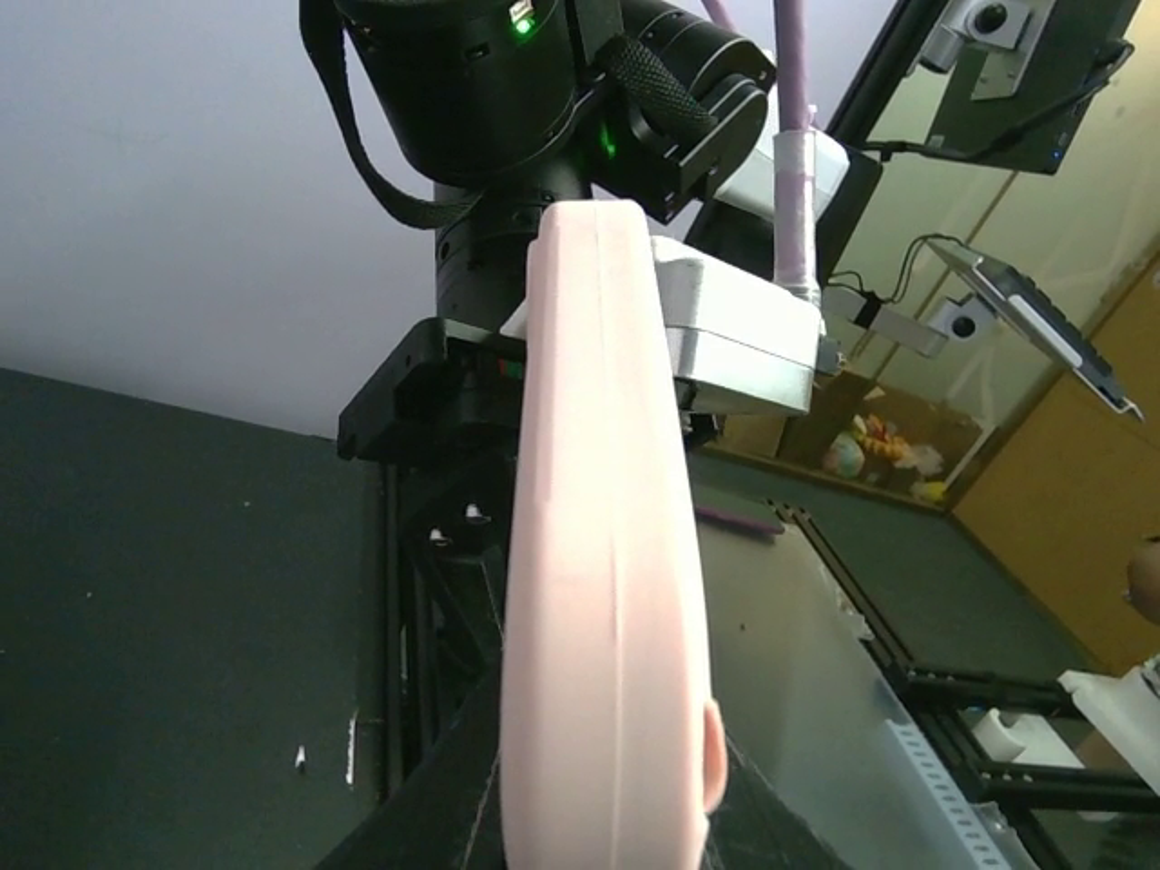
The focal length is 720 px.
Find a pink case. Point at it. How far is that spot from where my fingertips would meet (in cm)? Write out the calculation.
Where the fingertips would meet: pixel (586, 685), depth ≈ 9.6 cm
Pink case: pixel (613, 765), depth ≈ 5.4 cm
Ahead = object depth - fingertip depth = 5.4 - 9.6 = -4.2 cm
Right of the fingertips ≈ 0.2 cm
Down from the fingertips ≈ -0.8 cm
Straight-line distance = sqrt(ahead^2 + right^2 + down^2) = sqrt((-4.2)^2 + 0.2^2 + (-0.8)^2) = 4.3 cm
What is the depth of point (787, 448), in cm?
340.8
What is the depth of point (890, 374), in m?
3.326
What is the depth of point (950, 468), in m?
3.718
